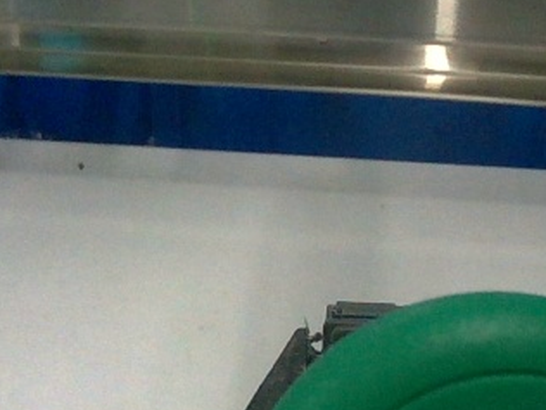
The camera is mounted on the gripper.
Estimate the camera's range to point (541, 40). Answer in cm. roughly 35.7 cm
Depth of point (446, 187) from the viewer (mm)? roughly 450 mm
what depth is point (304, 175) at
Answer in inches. roughly 18.4 in
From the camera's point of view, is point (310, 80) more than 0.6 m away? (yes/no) no
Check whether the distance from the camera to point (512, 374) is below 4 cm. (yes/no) no
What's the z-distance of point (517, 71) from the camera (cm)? roughly 38.1 cm
